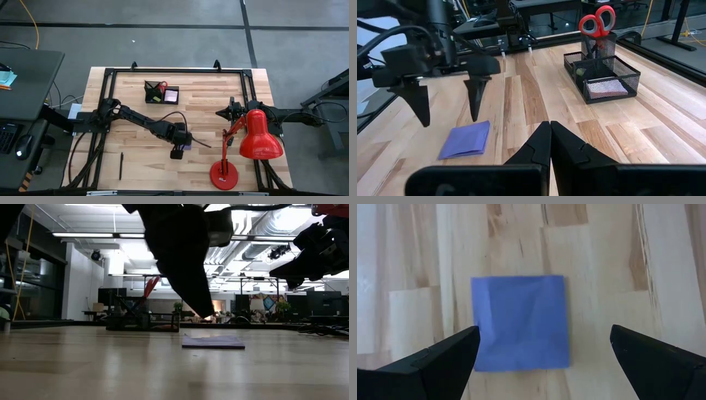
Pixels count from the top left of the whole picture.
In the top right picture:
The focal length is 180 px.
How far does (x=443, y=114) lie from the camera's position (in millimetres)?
389

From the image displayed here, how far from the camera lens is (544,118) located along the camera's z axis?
33.4cm

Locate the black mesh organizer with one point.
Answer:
(600,73)

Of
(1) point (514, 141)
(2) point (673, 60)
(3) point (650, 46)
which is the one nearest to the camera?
(1) point (514, 141)

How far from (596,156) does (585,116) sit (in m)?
0.274

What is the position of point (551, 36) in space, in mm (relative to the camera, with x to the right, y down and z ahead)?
(81, -278, 788)

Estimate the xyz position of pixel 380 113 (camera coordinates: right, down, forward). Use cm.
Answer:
(-37.3, 3.8, 42.4)

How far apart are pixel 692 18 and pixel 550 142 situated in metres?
4.321

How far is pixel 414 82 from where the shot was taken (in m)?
0.259

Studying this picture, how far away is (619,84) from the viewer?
1.175 ft

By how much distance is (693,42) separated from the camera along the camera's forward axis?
2610 millimetres

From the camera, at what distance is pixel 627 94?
1.177ft

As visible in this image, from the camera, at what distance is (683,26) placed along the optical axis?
2.935m

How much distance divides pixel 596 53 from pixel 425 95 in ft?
1.194

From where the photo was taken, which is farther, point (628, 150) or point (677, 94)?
point (677, 94)

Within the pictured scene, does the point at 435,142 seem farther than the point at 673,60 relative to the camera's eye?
No

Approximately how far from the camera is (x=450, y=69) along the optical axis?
269mm

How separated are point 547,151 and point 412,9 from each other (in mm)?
246
